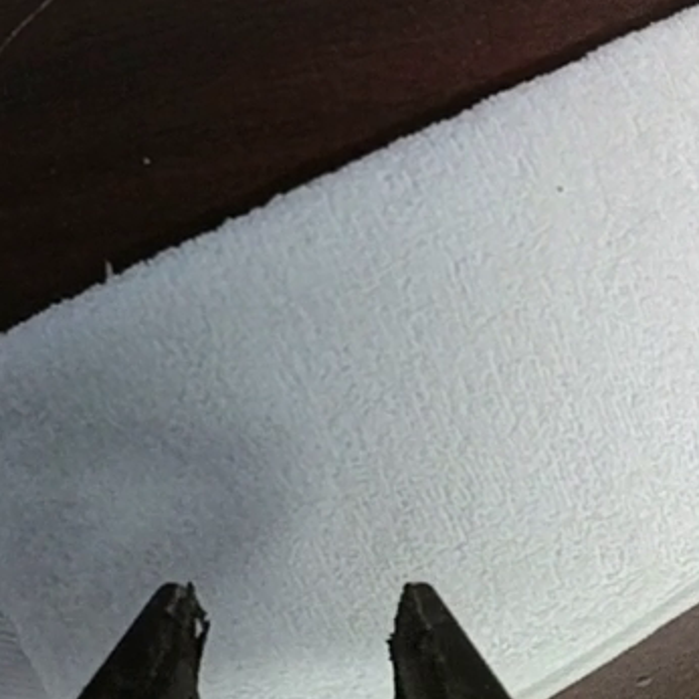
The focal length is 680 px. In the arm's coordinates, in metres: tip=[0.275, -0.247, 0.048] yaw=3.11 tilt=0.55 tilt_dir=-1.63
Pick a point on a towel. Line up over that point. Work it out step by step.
Towel: pixel (542, 362)
Where the gripper would land: (291, 550)
Gap right in the image ≈ 0.052 m
Gap up in the image ≈ 0.039 m
Image right, in the arm's axes = (cos(yaw), sin(yaw)) = (cos(3.11), sin(3.11)) = (-1.000, 0.032)
Image up, in the arm's axes = (-sin(yaw), cos(yaw)) = (-0.032, -1.000)
Move = gap right × image right + gap up × image up = 0.052 × (-1.000, 0.032) + 0.039 × (-0.032, -1.000) = (-0.053, -0.037) m
Target = tip + move = (0.275, -0.247) + (-0.053, -0.037) = (0.222, -0.284) m
Distance to move = √((-0.053)² + (-0.037)²) = 0.065 m
Lined up before moving (within 0.02 m)? 0.065 ≥ 0.02, so no
